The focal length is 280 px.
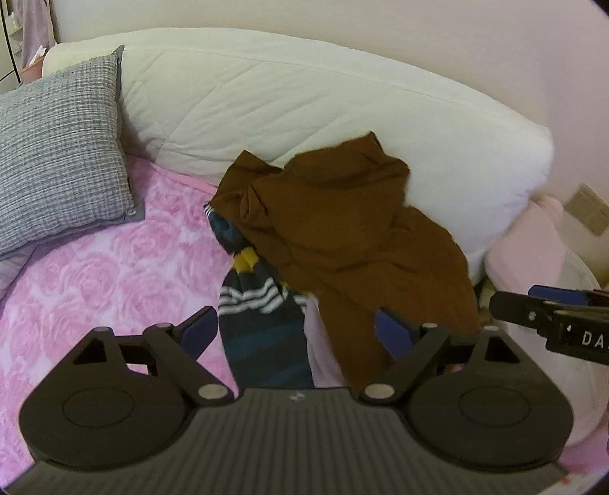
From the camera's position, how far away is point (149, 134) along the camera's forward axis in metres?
0.50

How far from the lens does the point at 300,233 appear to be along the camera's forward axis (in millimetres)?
366

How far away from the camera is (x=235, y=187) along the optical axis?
408mm

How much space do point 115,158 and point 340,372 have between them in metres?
0.53

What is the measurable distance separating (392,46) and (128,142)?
0.59 m

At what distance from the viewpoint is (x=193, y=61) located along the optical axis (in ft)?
1.30

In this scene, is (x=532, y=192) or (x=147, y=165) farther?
(x=147, y=165)

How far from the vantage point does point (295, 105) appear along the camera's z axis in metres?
0.38

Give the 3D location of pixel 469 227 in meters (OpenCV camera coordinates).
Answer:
(0.274, -0.022, 0.388)

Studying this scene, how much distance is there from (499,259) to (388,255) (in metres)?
0.25

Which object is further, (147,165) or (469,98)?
(147,165)

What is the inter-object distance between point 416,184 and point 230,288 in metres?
0.31

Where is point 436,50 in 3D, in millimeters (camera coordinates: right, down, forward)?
(254, -345, 379)

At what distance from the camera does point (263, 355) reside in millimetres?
351

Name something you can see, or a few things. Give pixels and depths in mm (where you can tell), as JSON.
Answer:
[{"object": "dark striped garment", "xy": [263, 324], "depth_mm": 375}, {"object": "long white bolster", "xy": [305, 107], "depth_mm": 381}, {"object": "grey checked pillow", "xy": [57, 160]}, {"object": "pink floral bedspread", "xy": [114, 274], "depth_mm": 431}, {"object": "crumpled brown garment", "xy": [343, 229], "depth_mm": 358}]

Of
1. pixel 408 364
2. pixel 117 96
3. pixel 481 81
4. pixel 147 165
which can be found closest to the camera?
pixel 408 364

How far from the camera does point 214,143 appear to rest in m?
0.46

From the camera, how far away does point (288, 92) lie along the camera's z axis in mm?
378
